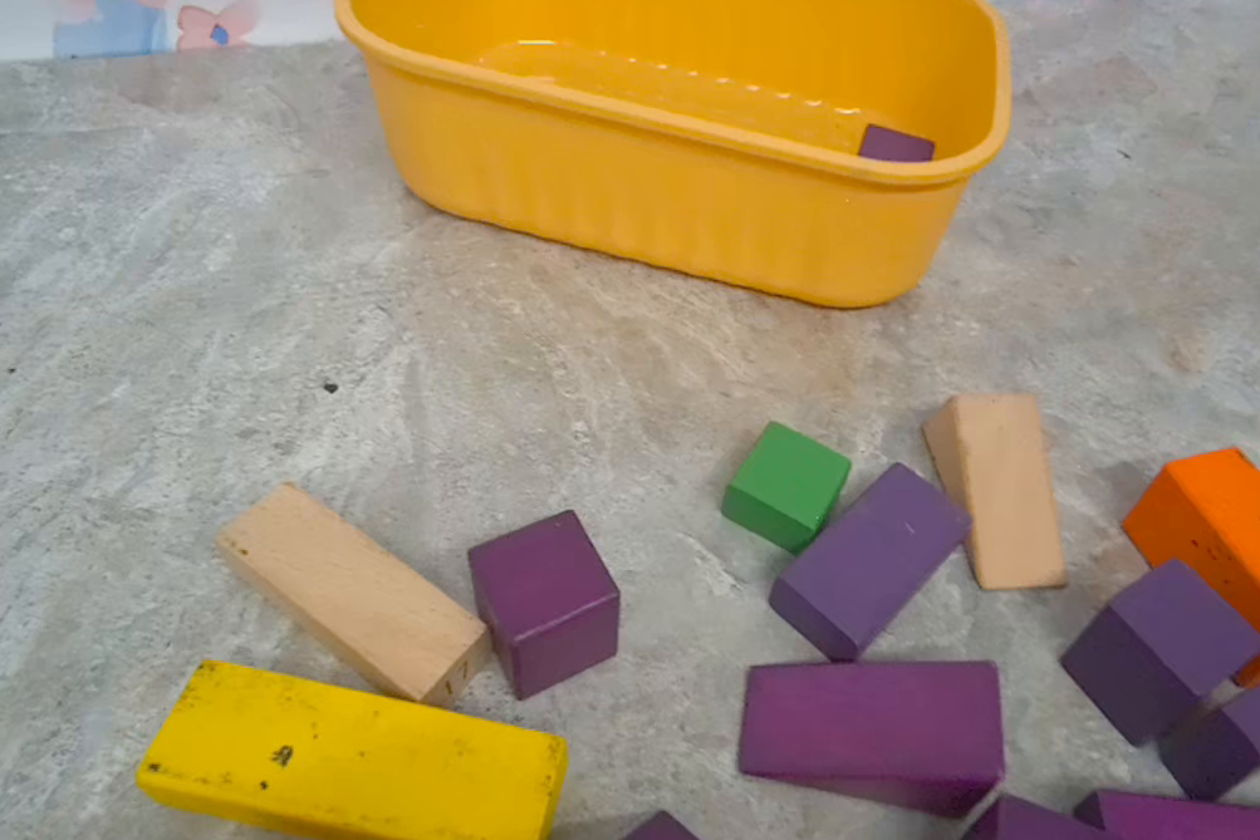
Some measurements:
- To pass between the green cube at pixel column 785, row 487 and the yellow block at pixel column 383, row 775 without going around either, which side of the yellow block at pixel column 383, row 775 should the fingers skim past, left or right?
- right
- Treating the image as a 2D array with row 0 at the bottom, is the green cube at pixel column 785, row 487 in a lower-numbered row than the yellow block at pixel column 383, row 775?
- no
- From the camera's view, which way should the yellow block at pixel column 383, row 775 not be slid if it is meant to get closer to the green cube at pixel column 785, row 487 sideways: right or left?
- left
- If you slide a card upward over the picture from the bottom, which of the yellow block at pixel column 383, row 775 or the green cube at pixel column 785, row 487 disappears sooner?
- the yellow block
